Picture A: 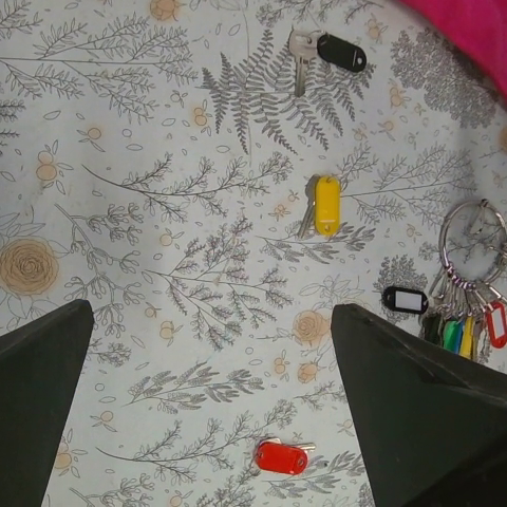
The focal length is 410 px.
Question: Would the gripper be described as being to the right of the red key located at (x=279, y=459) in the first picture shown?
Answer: no

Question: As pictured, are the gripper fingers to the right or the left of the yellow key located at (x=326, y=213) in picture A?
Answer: left

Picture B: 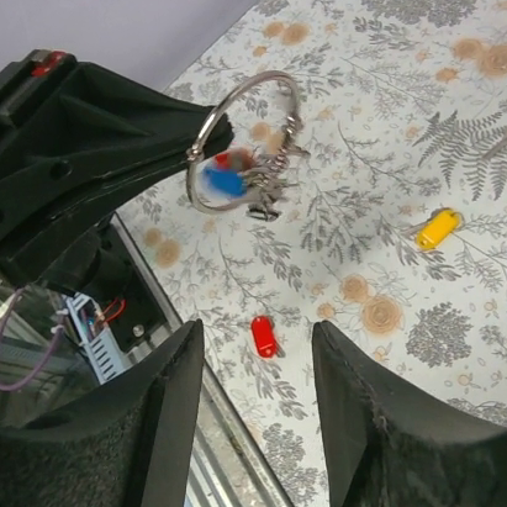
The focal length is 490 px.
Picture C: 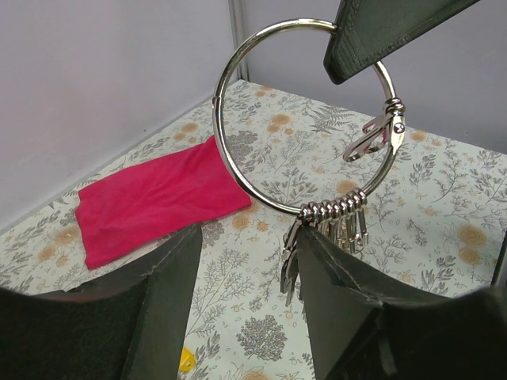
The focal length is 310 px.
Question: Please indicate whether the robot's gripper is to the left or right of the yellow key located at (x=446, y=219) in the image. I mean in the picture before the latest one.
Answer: left

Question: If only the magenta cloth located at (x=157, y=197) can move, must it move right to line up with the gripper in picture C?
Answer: yes

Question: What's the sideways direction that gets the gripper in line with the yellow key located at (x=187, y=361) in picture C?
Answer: left

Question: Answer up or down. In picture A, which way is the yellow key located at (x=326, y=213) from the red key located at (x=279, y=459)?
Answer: up

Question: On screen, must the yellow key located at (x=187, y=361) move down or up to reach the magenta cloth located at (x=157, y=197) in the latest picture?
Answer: up

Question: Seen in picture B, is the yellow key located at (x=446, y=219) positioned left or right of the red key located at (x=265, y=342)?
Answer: right

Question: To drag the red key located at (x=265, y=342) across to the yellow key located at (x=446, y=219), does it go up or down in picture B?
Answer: up

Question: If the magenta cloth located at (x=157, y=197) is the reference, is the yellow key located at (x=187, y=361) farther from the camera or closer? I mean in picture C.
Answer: closer

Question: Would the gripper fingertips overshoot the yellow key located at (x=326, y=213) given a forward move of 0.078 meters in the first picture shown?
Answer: no

